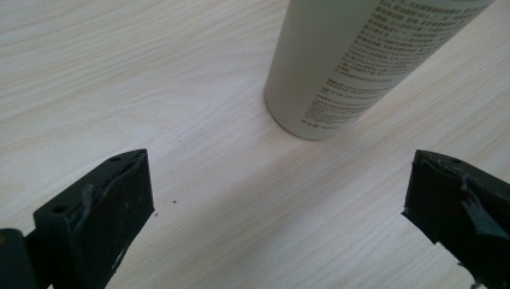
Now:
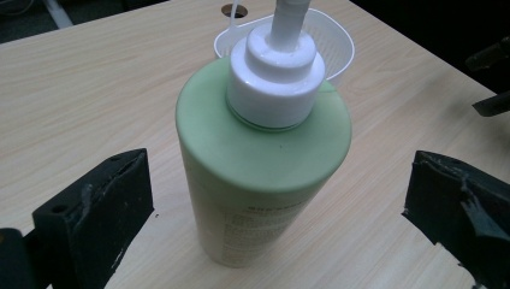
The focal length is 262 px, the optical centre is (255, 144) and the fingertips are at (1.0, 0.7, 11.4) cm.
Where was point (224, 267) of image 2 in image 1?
[295, 138]
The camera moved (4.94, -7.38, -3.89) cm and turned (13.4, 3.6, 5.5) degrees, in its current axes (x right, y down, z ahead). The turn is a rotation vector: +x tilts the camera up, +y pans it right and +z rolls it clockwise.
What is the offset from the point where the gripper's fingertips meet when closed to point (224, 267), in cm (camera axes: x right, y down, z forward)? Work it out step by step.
Same point in image 1: (295, 138)
Lens distortion: small
With the camera's turn undone = (295, 138) rotated by (-13.4, -3.6, -5.5) degrees = (281, 197)
Shift in y = 197 - 267 = -70 px
Pixels from centre = 197 - 144 = 53 px
Depth = (focal length * move down - pixels from centre * move ahead) / shift = (262 * (-7.38) - 53 * (-3.89)) / (-70) = (-1933.56 - (-206.17)) / (-70) = -1727.39 / (-70) = 24.7 cm
Right of the camera = (x - centre x) * depth / focal length = (224 - 255) * 24.7 / 262 = -2.9 cm
Down from the camera = (y - centre y) * depth / focal length = (267 - 144) * 24.7 / 262 = 11.6 cm
Offset = (right, down, depth) - fingertips = (-2.9, 11.6, 24.7) - (1.0, 0.7, 11.4) = (-3.9, 10.9, 13.3) cm
Would the fingertips close on that exact spot? no
